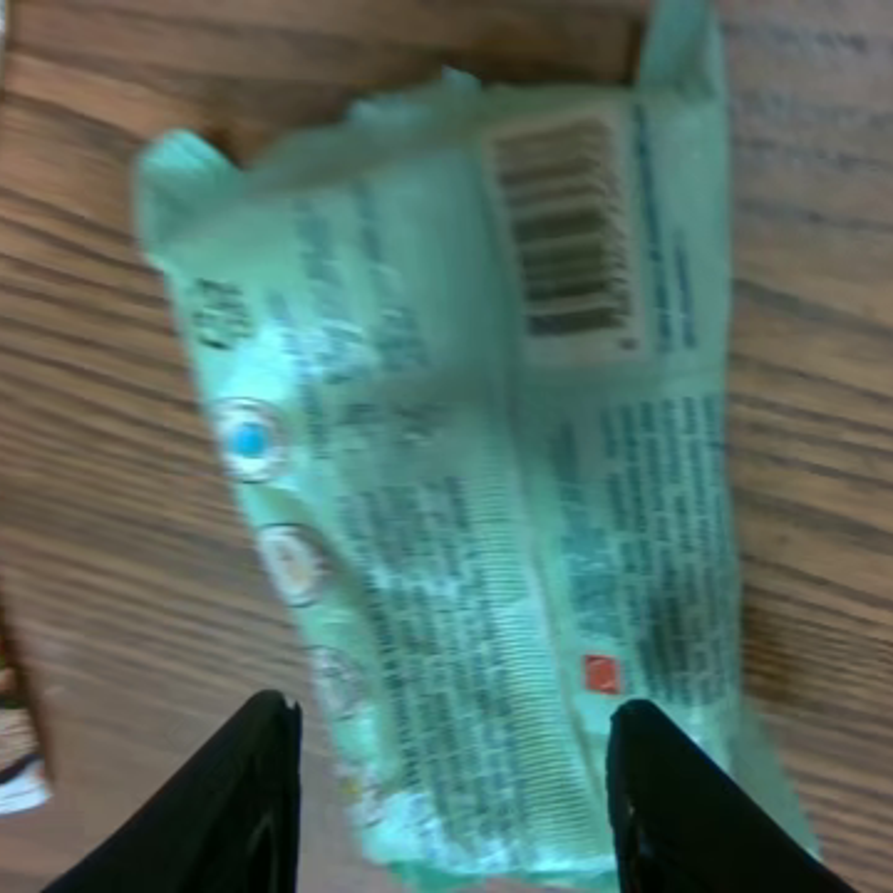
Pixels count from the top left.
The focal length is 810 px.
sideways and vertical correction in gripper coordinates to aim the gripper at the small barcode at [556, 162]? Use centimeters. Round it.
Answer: 1 cm to the right, 6 cm up
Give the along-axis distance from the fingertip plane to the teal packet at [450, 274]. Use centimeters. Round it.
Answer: about 3 cm
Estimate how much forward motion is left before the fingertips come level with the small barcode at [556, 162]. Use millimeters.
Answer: about 28 mm
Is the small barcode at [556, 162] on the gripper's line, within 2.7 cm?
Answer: no
